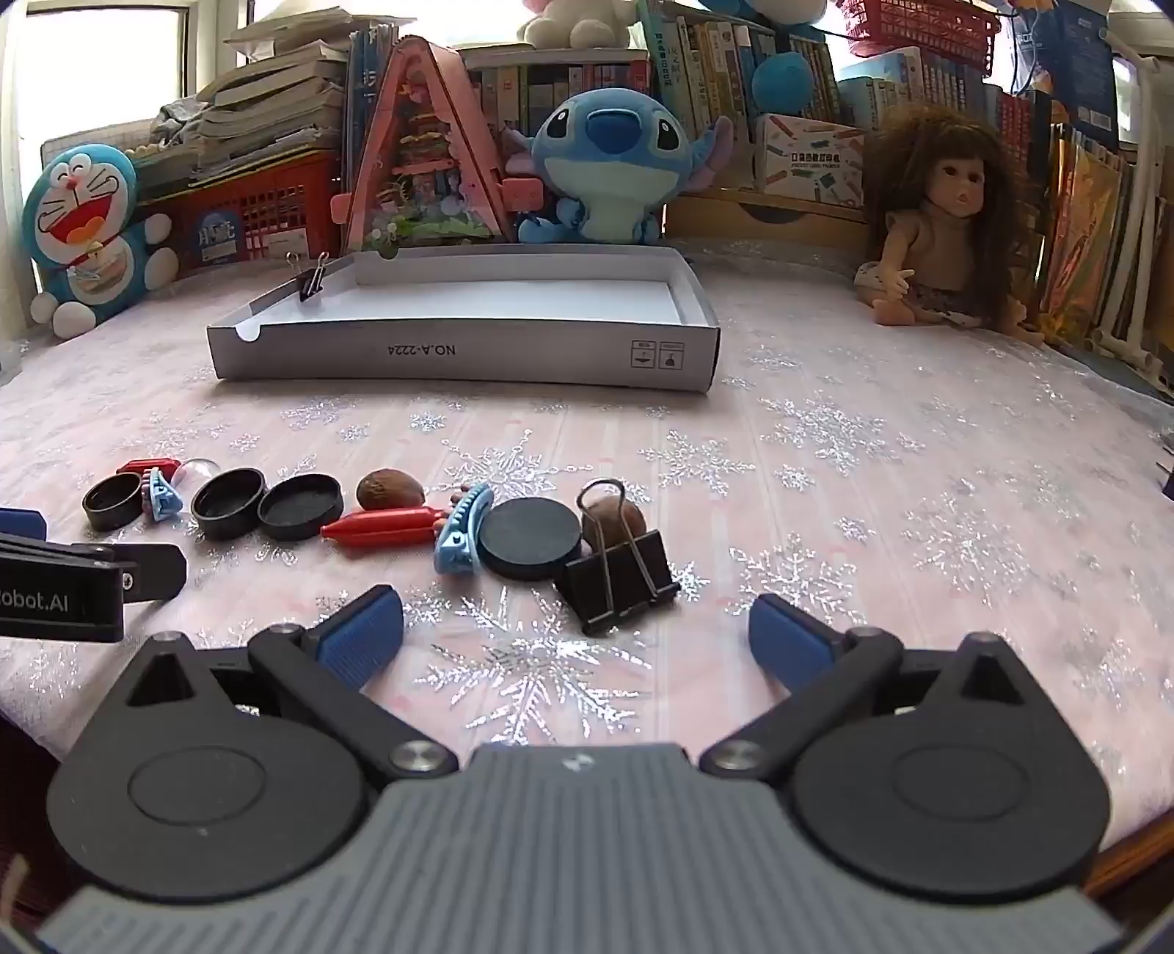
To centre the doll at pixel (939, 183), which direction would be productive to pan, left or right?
right
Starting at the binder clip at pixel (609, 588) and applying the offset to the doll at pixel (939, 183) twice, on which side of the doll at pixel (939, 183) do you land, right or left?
right
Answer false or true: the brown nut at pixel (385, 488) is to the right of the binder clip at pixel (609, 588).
false
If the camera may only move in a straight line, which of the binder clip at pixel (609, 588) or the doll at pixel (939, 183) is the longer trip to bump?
the doll
